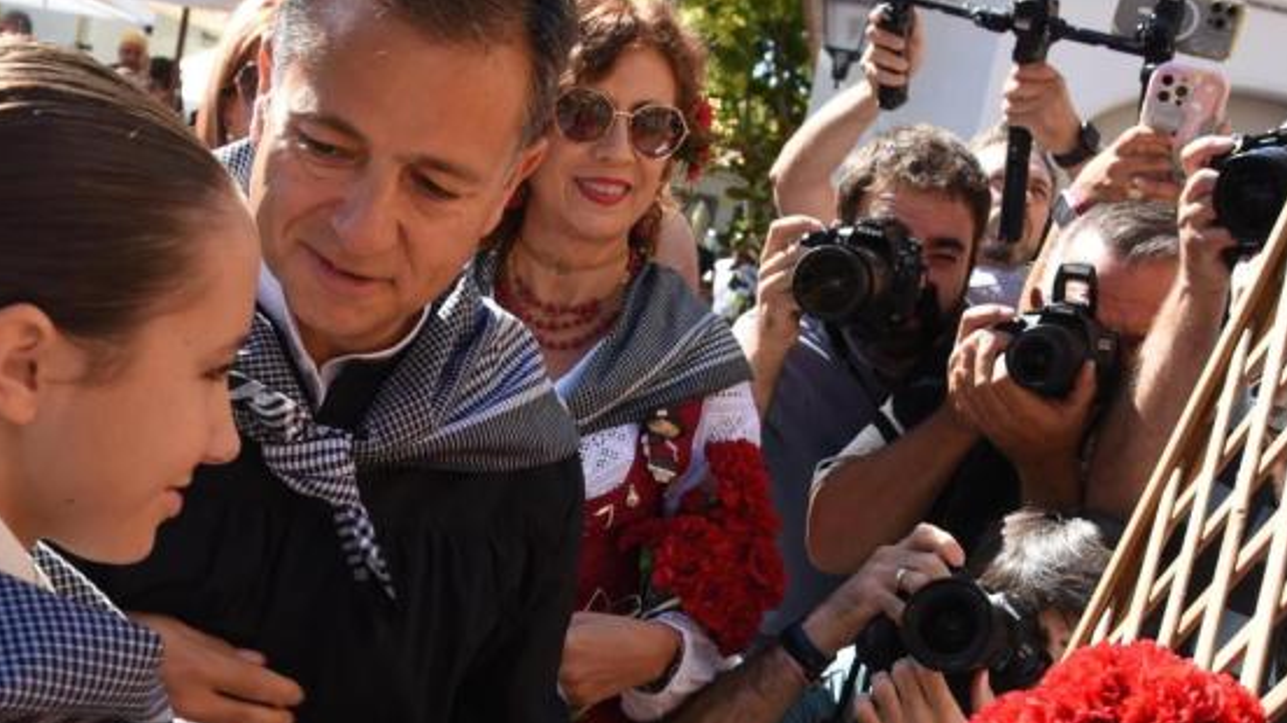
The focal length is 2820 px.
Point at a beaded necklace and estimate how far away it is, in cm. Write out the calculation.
Position in the image: (565, 316)
Opposite edges: (509, 311), (621, 309)
Size in the image = √((621 - 509)² + (311 - 309)²) = 112 px
True size ≈ 12.5 cm
Distance from the camera = focal length × true size / size in the image = 2820 × 12.5 / 112 = 314.7 cm
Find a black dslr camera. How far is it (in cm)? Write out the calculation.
Position in the image: (957, 637)
Opposite edges: (873, 623), (1043, 651)
Size in the image = √((1043 - 873)² + (651 - 623)²) = 172 px
True size ≈ 16.5 cm
Distance from the camera = focal length × true size / size in the image = 2820 × 16.5 / 172 = 270.5 cm
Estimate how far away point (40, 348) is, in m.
1.96
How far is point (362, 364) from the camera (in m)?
2.35
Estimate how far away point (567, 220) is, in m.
3.05
